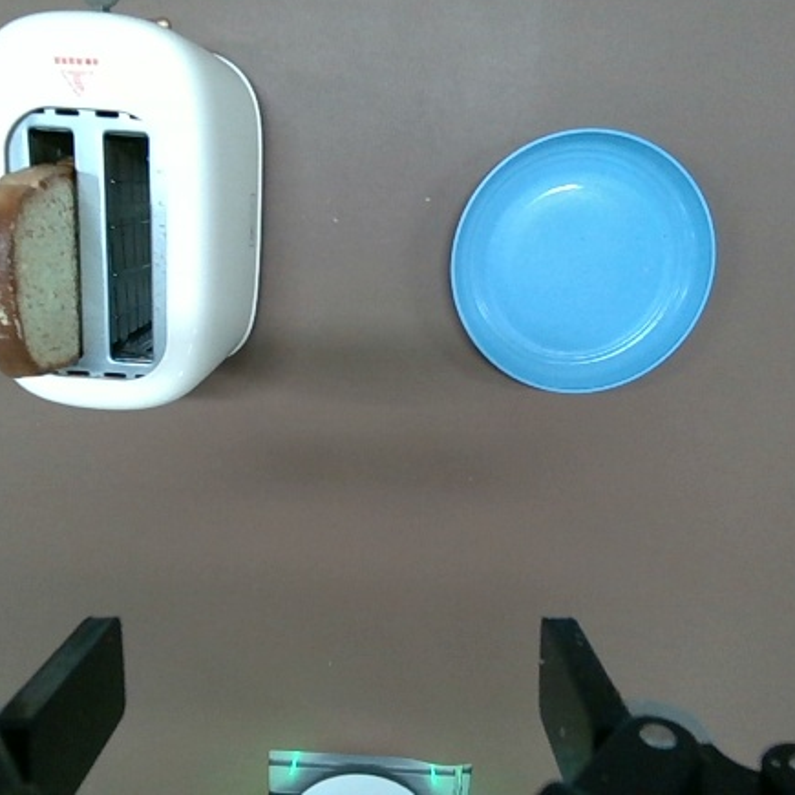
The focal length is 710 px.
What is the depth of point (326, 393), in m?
0.583
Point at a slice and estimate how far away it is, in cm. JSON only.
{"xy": [26, 214], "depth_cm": 34.0}
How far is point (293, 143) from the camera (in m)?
0.534
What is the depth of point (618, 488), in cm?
59.9
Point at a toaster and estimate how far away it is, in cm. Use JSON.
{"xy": [103, 90], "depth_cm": 37.3}
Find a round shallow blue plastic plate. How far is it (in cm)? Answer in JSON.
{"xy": [582, 264], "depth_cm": 54.7}
